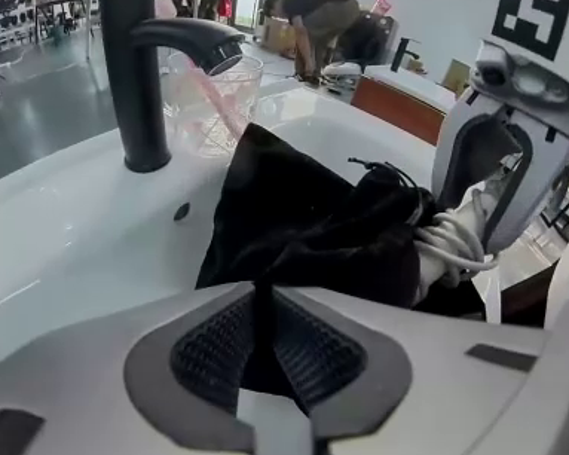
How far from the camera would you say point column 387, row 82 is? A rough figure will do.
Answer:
Roughly 730 millimetres
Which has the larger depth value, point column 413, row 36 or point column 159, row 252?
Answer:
Point column 413, row 36
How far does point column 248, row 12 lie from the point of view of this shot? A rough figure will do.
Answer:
Roughly 2912 millimetres
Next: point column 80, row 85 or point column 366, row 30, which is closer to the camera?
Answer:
Point column 80, row 85
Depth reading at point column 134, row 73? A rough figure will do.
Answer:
Roughly 106 millimetres
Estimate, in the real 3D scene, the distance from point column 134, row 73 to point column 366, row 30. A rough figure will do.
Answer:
Roughly 2880 millimetres
